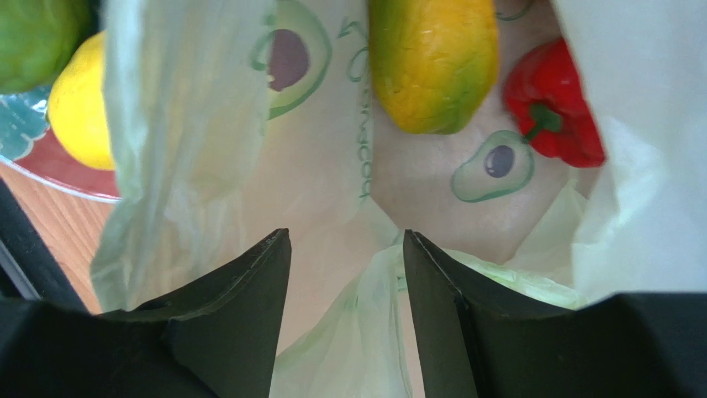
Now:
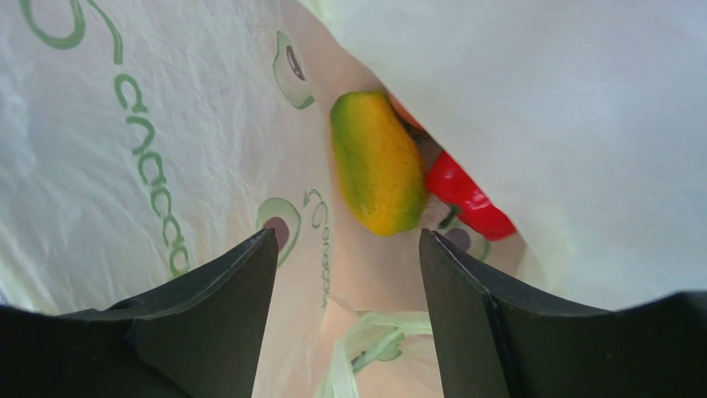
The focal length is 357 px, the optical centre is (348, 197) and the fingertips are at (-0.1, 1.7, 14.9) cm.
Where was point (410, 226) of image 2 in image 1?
[452, 127]
